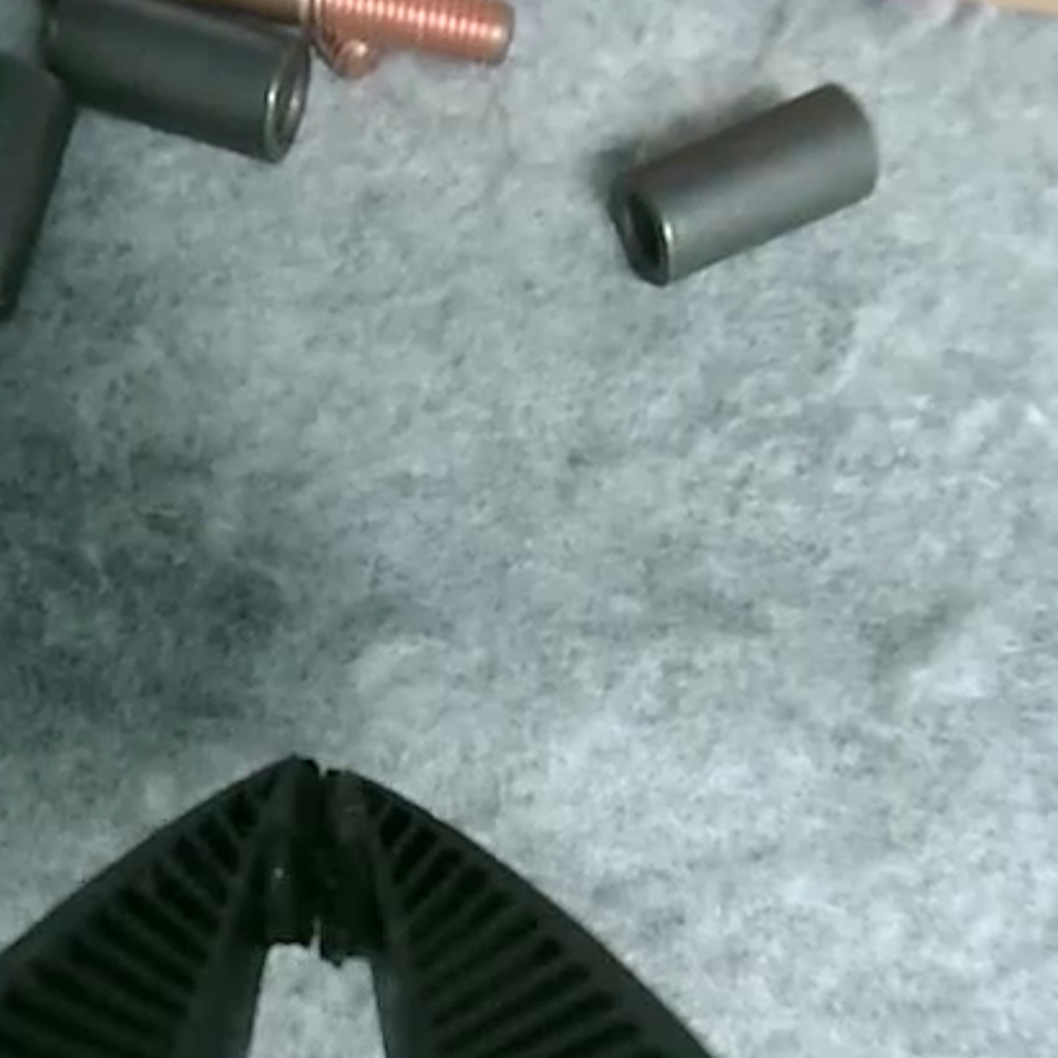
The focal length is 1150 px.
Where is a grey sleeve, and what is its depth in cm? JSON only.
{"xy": [745, 183], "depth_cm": 16.2}
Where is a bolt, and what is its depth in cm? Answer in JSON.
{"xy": [322, 3], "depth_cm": 16.4}
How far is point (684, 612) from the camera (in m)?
0.165
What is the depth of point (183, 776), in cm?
16.0
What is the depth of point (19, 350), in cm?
17.0
